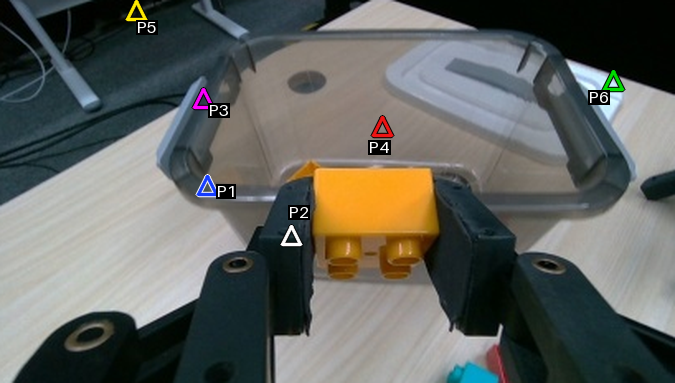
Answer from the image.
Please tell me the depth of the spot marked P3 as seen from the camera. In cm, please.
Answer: 23.8
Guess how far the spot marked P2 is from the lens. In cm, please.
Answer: 7.4
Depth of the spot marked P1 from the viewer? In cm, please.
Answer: 18.2
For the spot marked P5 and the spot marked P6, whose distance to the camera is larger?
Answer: spot marked P5
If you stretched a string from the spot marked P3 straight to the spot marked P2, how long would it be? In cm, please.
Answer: 19.5
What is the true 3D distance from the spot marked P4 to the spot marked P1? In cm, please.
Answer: 18.8
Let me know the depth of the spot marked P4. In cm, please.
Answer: 32.6
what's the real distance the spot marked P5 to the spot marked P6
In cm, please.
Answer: 228.4
